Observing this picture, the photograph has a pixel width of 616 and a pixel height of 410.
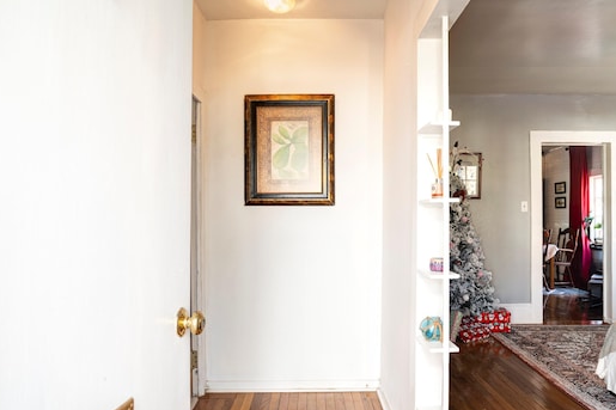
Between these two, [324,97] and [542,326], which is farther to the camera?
[542,326]

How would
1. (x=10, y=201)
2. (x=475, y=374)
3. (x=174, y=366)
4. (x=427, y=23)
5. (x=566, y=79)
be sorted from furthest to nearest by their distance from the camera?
(x=566, y=79) > (x=475, y=374) > (x=427, y=23) > (x=174, y=366) > (x=10, y=201)

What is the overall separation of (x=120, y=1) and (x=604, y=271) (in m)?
5.64

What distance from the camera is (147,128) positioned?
0.80m

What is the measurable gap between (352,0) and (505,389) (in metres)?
2.91

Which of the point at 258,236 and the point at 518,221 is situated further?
the point at 518,221

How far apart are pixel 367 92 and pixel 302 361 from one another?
2.00 metres

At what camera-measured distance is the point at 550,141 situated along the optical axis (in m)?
4.57

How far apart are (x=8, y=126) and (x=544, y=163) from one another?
32.0 feet

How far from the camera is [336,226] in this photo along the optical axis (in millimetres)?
2872

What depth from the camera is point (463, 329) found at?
12.8ft

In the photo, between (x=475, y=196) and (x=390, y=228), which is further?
(x=475, y=196)

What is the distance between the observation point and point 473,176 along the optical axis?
4588 mm

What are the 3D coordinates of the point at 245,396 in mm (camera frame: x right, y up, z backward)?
(-432, -1342, -2769)

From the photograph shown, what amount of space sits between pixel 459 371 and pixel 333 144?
2.07 metres

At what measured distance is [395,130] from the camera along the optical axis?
7.78 feet

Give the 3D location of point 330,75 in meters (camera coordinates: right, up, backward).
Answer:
(0.17, 0.93, -2.90)

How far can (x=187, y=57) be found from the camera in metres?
1.07

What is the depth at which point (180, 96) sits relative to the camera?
39.2 inches

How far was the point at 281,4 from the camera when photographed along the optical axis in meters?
2.57

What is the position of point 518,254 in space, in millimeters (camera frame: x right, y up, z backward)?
(2495, -581, -4573)

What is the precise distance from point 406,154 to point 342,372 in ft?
5.50

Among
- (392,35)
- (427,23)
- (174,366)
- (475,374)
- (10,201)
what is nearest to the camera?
(10,201)
